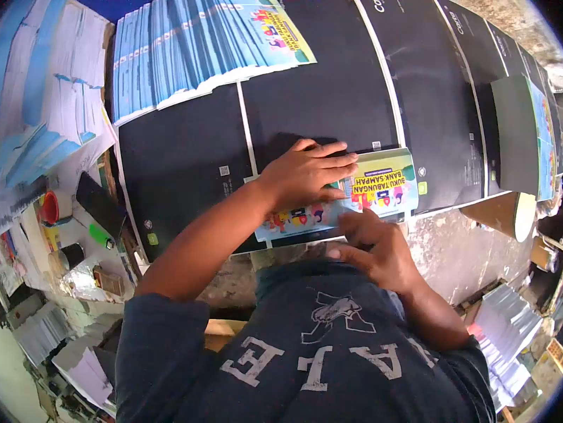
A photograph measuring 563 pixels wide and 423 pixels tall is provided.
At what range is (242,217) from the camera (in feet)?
0.94

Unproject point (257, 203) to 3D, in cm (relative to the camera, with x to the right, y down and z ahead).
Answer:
(-3.4, -1.0, 29.9)

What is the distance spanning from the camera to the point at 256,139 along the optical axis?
354 millimetres

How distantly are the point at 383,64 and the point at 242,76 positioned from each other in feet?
0.89

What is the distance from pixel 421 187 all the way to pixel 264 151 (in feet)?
1.05

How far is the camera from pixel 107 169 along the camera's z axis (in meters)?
0.32

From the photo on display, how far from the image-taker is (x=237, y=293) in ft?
4.29

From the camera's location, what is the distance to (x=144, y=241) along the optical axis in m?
0.40

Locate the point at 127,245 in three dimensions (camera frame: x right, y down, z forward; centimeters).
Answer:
(-31.8, 7.0, 36.4)

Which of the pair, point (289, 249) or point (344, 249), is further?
point (289, 249)

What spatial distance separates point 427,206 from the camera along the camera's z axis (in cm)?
38.4

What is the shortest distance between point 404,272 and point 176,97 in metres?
0.44

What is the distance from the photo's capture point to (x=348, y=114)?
13.73 inches

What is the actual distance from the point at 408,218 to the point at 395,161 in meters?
0.13

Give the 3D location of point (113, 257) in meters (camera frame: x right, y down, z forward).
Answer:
(-0.358, 0.099, 0.354)

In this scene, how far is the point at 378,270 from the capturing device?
9.32 inches

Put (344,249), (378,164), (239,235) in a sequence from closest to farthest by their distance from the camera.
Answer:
1. (344,249)
2. (239,235)
3. (378,164)

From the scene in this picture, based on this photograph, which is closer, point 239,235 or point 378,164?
point 239,235

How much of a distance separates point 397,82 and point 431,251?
1.38 meters

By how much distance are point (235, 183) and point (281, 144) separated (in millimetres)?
106

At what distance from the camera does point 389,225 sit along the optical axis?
0.25m

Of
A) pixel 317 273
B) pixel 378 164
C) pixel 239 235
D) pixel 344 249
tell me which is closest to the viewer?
pixel 344 249
